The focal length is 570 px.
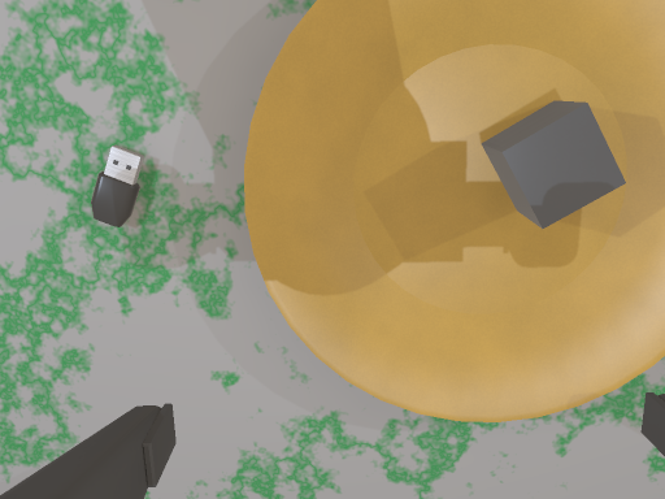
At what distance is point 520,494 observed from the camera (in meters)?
0.268

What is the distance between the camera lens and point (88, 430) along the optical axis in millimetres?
264

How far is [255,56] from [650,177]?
15.8 cm

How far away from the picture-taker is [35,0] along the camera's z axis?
0.214 meters

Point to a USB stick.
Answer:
(117, 187)

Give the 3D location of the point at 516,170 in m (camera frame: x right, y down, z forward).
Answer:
(0.062, -0.026, 0.192)

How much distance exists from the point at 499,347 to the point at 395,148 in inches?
3.66

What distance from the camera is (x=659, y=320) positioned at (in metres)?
0.224

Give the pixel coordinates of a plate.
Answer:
[433, 215]

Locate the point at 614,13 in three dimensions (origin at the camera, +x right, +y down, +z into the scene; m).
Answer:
(0.099, -0.082, 0.199)

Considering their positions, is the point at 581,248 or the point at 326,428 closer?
the point at 581,248

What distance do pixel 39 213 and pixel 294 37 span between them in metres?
0.129

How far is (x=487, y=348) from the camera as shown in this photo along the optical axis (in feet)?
0.780

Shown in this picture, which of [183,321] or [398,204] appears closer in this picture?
[398,204]

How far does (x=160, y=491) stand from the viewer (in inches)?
10.71

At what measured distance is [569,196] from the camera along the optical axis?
19.4 centimetres

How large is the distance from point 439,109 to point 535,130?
4.0 centimetres

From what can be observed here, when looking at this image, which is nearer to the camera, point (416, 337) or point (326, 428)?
point (416, 337)

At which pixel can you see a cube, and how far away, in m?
[553, 161], 0.191 m

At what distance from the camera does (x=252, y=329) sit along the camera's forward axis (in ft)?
0.814
